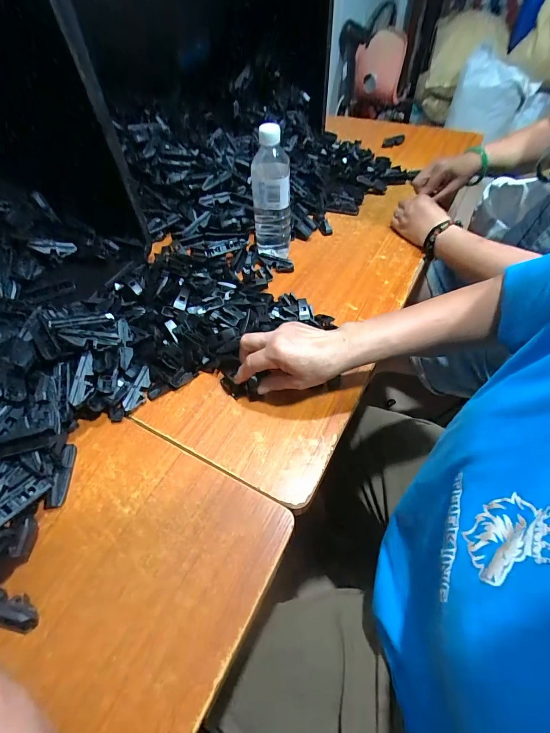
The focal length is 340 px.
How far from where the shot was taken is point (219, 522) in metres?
0.360

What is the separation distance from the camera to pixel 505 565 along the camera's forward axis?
0.196 m

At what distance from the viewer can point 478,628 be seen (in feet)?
0.678

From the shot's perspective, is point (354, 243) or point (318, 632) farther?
point (354, 243)

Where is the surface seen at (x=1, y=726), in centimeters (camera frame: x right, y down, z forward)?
(-16.3, 21.4, 20.1)

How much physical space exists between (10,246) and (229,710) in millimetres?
749

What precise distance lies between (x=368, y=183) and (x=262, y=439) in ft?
2.389

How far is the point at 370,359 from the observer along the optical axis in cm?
38.9

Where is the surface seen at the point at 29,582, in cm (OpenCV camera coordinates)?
(-24.3, 21.4, 33.6)

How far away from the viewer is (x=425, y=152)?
1.074 metres

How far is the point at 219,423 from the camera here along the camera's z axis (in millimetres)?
434

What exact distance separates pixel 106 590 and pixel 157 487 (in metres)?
0.103

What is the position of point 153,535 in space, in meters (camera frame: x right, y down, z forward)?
(-0.128, 0.178, 0.358)

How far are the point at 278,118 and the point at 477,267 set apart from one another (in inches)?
29.73

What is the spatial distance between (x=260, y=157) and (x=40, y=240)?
0.413 metres

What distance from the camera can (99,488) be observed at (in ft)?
1.284

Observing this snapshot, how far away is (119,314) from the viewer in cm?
51.7

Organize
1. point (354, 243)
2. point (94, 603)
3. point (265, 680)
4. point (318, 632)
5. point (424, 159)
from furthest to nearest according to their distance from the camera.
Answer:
point (424, 159)
point (354, 243)
point (318, 632)
point (265, 680)
point (94, 603)

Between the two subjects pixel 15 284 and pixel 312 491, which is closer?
pixel 312 491

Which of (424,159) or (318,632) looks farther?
(424,159)

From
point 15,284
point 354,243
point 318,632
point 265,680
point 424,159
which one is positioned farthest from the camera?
point 424,159

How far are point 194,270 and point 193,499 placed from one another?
39.1cm

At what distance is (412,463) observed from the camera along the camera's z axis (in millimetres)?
526
